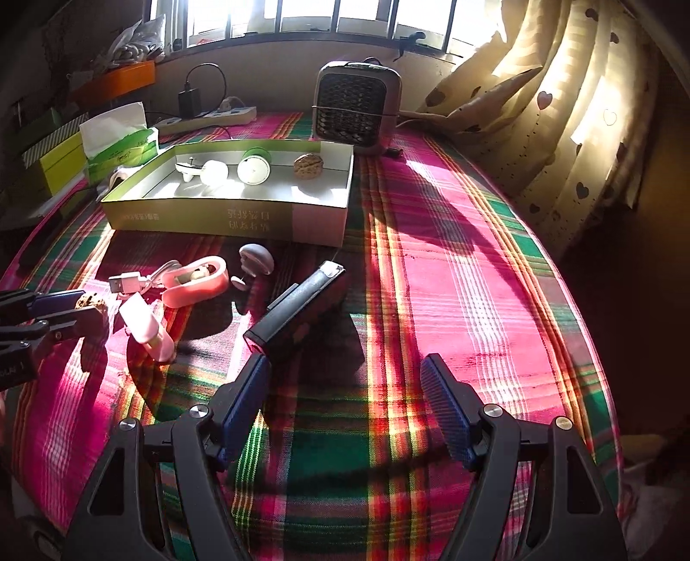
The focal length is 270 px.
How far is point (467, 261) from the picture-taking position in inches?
8.21

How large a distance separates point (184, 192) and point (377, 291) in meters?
0.232

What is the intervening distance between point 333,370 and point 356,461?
51mm

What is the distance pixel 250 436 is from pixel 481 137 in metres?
0.696

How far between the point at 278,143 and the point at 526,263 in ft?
0.979

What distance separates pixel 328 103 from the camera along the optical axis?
289 mm

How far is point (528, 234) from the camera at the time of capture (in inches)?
10.22

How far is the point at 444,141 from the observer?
481mm

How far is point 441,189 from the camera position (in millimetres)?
296

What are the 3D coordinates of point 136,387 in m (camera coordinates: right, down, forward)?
(-0.119, 0.056, 0.111)

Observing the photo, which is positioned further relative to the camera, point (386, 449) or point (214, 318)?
point (214, 318)

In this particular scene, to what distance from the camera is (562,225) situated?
23.47 inches

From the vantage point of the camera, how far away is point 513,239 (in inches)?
9.61

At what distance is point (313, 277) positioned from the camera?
0.147m

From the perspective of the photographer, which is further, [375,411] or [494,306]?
[494,306]

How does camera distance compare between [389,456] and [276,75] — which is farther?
[276,75]

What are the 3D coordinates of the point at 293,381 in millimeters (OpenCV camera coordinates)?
(-25, 47, 131)
